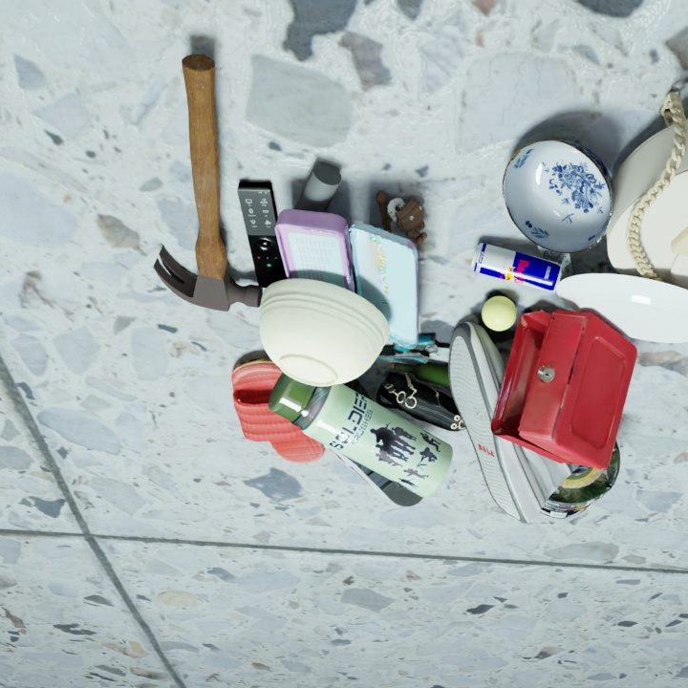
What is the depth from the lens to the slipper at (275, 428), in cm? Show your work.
Edges: (243, 355), (306, 463)
Actual size across the view ≈ 17.0 cm
Size in pixels = √((306 - 243)² + (463 - 355)²) = 125 px
Focal length ≈ 880 px
Depth = focal length × actual size / size in pixels = 880 × 17.0 / 125 = 119.7 cm
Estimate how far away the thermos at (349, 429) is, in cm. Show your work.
Edges: (275, 384), (445, 474)
Actual size across the view ≈ 23.7 cm
Size in pixels = √((445 - 275)² + (474 - 384)²) = 192 px
Depth = focal length × actual size / size in pixels = 880 × 23.7 / 192 = 108.6 cm
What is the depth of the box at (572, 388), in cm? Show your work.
Edges: (588, 311), (551, 460)
Actual size across the view ≈ 17.4 cm
Size in pixels = √((588 - 551)² + (460 - 311)²) = 154 px
Depth = focal length × actual size / size in pixels = 880 × 17.4 / 154 = 99.4 cm
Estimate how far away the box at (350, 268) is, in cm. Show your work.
Edges: (279, 213), (418, 307)
Actual size across the view ≈ 18.1 cm
Size in pixels = √((418 - 279)² + (307 - 213)²) = 168 px
Depth = focal length × actual size / size in pixels = 880 × 18.1 / 168 = 94.8 cm
